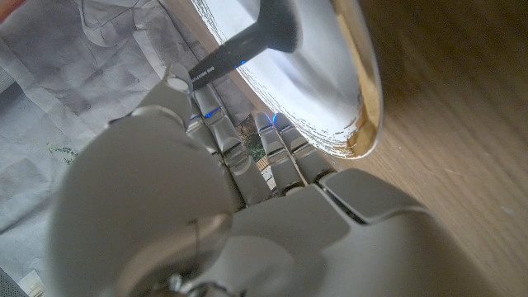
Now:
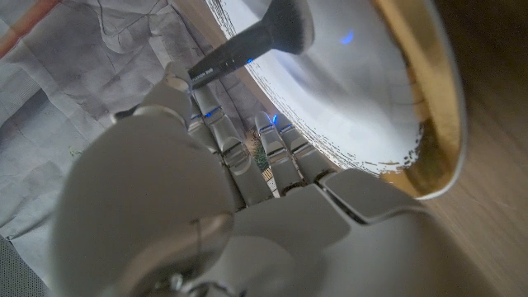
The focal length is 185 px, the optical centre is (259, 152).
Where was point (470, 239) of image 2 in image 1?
[431, 212]
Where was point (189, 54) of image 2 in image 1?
[175, 49]
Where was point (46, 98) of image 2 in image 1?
[21, 92]
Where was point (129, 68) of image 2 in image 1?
[113, 62]
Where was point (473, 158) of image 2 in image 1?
[424, 130]
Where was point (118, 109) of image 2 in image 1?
[101, 104]
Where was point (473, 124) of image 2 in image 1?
[420, 97]
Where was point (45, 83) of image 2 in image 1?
[20, 76]
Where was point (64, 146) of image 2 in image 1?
[42, 142]
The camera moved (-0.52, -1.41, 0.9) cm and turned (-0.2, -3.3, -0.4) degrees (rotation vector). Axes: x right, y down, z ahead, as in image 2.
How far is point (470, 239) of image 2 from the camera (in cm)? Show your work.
Match in image 1: (431, 212)
Lens distortion: small, but non-square pixels can throw off triangulation
Estimated depth: about 14.5 cm
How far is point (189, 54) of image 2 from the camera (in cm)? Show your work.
Match in image 1: (175, 49)
Lens distortion: small, but non-square pixels can throw off triangulation
Estimated depth: about 53.1 cm
